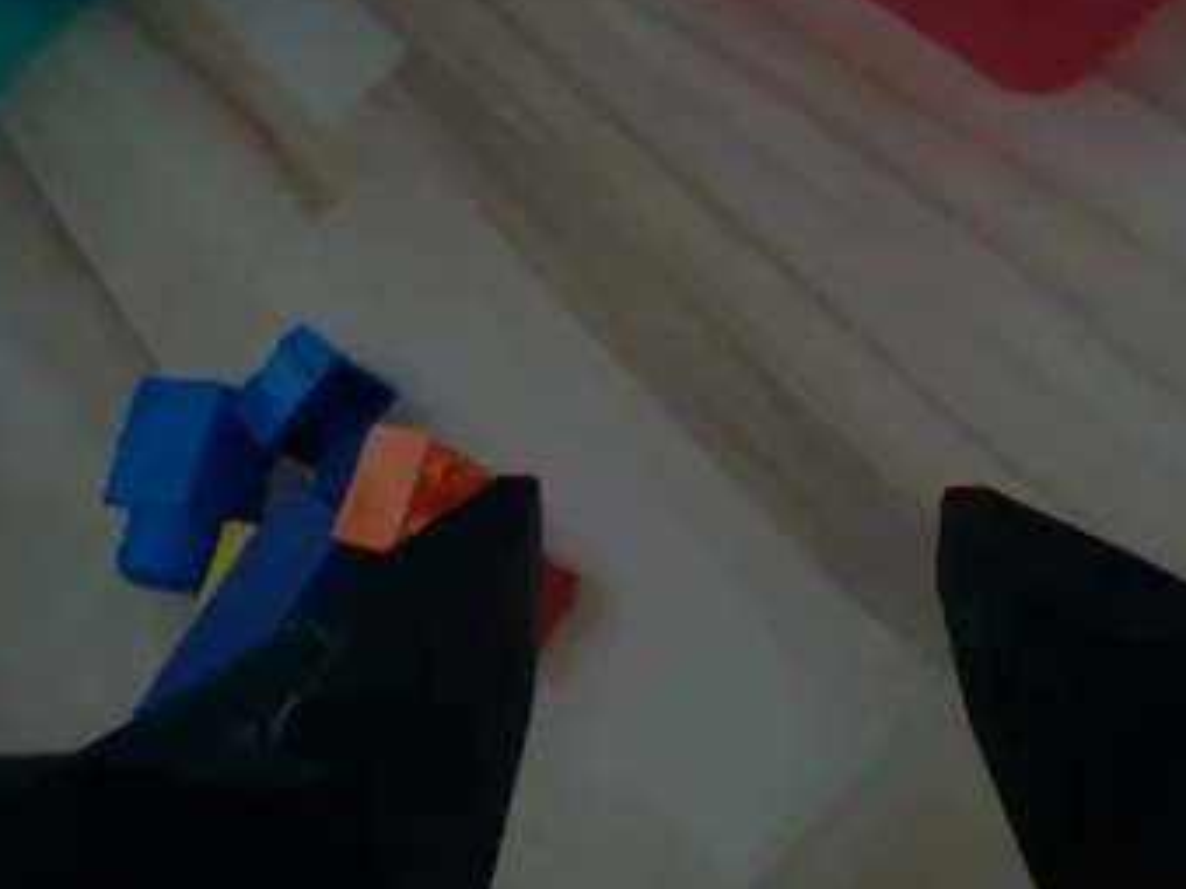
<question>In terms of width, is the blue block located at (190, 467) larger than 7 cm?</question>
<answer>no</answer>
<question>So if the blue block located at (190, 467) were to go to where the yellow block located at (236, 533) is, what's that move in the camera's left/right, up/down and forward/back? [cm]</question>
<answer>right 1.2; down 1.9; forward 0.3</answer>
